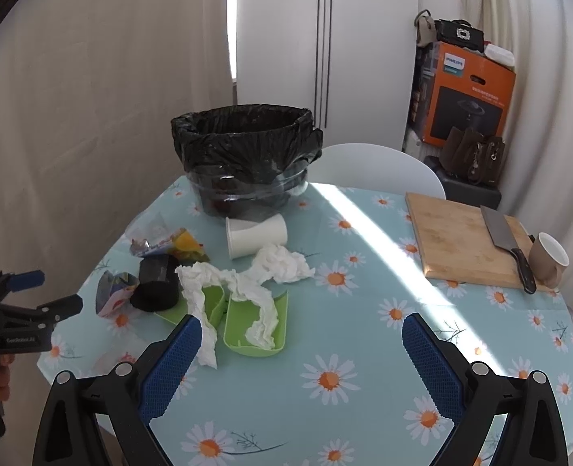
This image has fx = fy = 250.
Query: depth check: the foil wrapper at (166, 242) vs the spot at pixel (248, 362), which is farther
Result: foil wrapper at (166, 242)
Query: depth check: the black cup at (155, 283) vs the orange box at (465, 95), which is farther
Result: orange box
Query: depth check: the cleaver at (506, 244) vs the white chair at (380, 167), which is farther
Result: white chair
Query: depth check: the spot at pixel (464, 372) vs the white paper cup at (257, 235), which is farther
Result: white paper cup at (257, 235)
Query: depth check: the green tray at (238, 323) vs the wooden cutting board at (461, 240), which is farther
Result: wooden cutting board
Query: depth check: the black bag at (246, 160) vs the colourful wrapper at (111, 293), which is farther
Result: black bag
